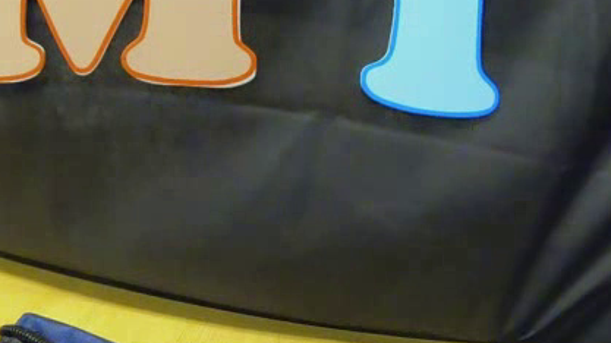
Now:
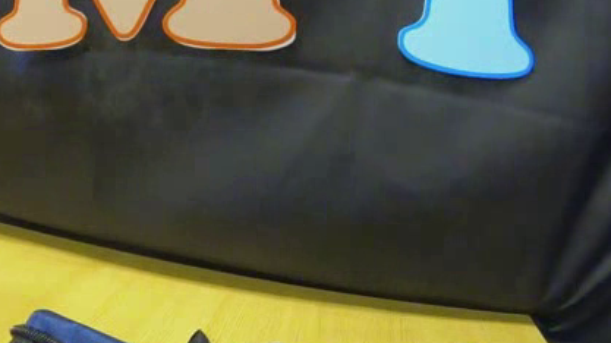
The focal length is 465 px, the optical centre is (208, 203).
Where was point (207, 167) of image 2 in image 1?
[165, 202]
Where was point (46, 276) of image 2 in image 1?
[8, 304]
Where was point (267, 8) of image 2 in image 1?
[227, 43]
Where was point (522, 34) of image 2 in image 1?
[489, 71]
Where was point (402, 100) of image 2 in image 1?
[363, 139]
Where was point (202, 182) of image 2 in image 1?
[161, 216]
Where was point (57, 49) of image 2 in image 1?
[14, 82]
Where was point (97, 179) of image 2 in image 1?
[57, 210]
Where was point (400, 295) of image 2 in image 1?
[359, 326]
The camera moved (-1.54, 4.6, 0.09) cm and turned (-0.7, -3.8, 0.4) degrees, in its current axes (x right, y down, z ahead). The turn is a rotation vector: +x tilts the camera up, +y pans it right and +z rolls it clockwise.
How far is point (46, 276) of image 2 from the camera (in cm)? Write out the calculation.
Same point in image 1: (8, 304)
Lens distortion: too large to triangulate
Depth by eye: about 63.5 cm
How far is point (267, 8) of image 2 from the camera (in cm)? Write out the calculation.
Same point in image 1: (227, 43)
Lens distortion: too large to triangulate
Depth by eye: about 52.3 cm
